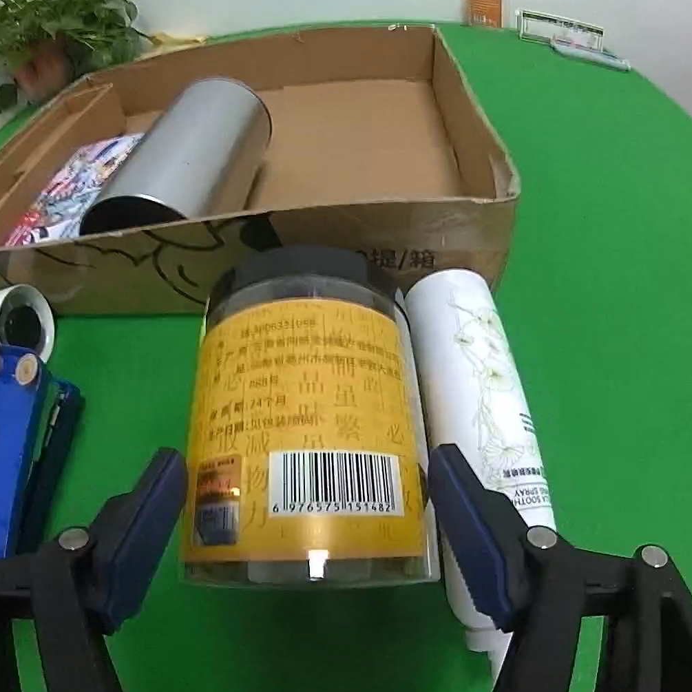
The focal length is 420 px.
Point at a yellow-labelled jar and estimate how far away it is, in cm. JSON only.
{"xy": [306, 414], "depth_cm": 11.2}
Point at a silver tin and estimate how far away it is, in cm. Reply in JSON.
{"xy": [189, 159], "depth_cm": 23.5}
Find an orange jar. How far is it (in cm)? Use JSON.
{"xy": [487, 4], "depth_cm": 55.3}
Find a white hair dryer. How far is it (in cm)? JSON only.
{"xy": [10, 324], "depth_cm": 23.2}
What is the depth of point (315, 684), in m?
0.141
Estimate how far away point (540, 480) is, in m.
0.137
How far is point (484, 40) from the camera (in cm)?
54.8
